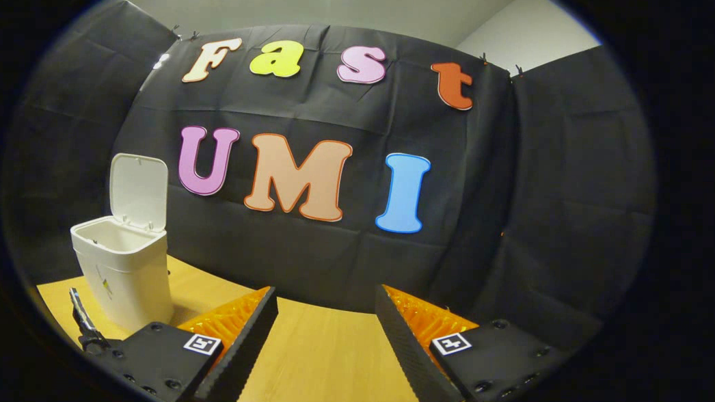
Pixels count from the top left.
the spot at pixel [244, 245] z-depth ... 698 mm
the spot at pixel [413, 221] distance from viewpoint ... 706 mm
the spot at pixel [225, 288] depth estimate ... 647 mm
